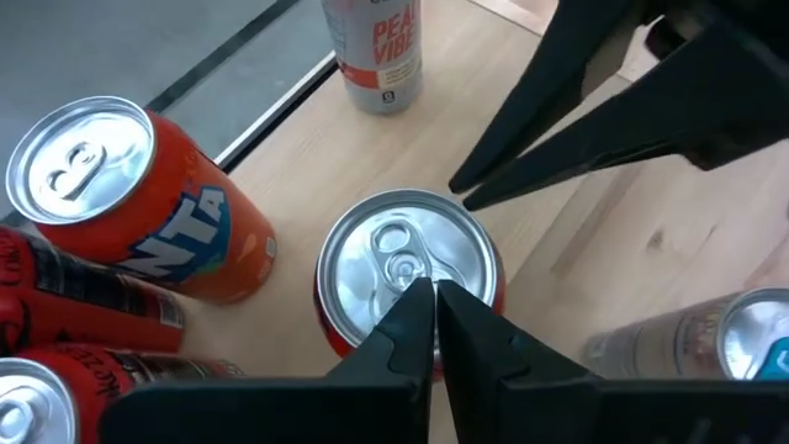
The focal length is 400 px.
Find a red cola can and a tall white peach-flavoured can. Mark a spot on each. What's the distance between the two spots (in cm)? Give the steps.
Red cola can: at (407, 267), depth ≈ 12.1 cm
Tall white peach-flavoured can: at (374, 49), depth ≈ 22.9 cm
Gap across the image ≈ 11.5 cm
Depth gap = 22.9 - 12.1 = 10.8 cm
Straight-line distance = √(gap across the image² + depth gap²) = √(11.5² + 10.8²) = 15.8 cm
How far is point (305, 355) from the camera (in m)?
0.23
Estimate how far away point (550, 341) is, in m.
0.27
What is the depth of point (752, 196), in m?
0.29
